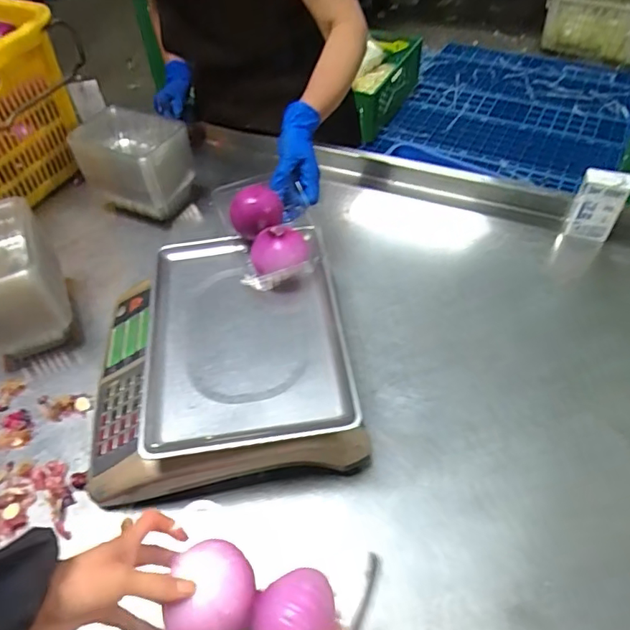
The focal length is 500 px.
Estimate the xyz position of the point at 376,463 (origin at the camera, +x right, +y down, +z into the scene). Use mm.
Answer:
(78, 190, 633)

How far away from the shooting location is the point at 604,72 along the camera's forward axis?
7.249 feet

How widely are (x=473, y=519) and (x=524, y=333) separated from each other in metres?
0.295

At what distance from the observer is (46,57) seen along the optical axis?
82.2 cm

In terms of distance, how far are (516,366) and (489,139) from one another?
5.288 ft

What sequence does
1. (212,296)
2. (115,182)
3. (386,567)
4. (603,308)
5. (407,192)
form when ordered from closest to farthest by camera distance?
1. (386,567)
2. (212,296)
3. (603,308)
4. (115,182)
5. (407,192)

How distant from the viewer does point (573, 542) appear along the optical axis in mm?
562

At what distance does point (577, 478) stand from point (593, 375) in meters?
0.157

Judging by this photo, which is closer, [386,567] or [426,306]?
[386,567]

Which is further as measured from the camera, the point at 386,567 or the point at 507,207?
the point at 507,207

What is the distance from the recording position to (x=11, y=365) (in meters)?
0.738

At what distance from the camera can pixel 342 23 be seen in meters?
0.769

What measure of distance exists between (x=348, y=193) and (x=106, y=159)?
43.8 centimetres

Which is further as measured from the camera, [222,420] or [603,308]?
[603,308]

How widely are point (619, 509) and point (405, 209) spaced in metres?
0.596

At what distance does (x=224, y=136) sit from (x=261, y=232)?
50.6 cm

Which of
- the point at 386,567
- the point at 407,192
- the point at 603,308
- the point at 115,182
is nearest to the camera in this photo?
the point at 386,567

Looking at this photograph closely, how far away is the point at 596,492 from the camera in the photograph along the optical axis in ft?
1.945

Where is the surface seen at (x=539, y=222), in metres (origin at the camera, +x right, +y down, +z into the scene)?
(0.398, -0.163, 0.902)

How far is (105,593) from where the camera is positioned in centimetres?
37.6

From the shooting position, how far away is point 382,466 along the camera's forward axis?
2.063ft

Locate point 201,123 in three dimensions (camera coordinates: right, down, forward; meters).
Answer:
(-0.236, -0.400, 1.058)

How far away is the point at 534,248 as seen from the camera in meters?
0.871
